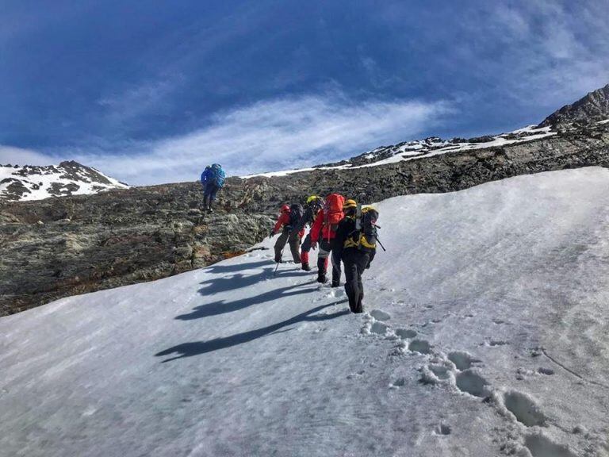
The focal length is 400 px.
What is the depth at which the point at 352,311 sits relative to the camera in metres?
7.88

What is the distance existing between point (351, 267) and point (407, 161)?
24.0 m

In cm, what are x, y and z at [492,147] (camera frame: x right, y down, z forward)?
(1228, -525, 2595)

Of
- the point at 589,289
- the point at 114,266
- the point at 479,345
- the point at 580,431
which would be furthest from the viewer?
the point at 114,266

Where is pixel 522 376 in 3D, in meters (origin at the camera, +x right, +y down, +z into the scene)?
(2.36, 1.60, 4.32)

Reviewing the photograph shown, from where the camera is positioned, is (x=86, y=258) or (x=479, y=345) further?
(x=86, y=258)

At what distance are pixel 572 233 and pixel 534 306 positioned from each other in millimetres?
4602

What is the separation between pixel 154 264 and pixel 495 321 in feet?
41.7

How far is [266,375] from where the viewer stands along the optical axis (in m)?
5.97

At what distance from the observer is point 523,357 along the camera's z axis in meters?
4.75

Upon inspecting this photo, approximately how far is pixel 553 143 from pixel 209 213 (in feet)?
65.3

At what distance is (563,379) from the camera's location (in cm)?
413

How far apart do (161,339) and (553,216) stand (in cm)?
1123

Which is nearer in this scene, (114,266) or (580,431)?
(580,431)

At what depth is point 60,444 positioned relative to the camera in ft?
18.3

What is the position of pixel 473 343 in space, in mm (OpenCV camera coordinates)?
(2282, 1551, 5391)

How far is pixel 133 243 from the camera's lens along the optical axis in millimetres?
17672

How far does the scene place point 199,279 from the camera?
12766mm

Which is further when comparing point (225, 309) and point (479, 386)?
point (225, 309)

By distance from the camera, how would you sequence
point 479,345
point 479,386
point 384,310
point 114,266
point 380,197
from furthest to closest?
point 380,197
point 114,266
point 384,310
point 479,345
point 479,386

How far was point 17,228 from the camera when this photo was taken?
20.6 metres

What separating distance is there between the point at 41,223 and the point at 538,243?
23637mm

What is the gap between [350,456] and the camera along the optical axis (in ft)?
11.8
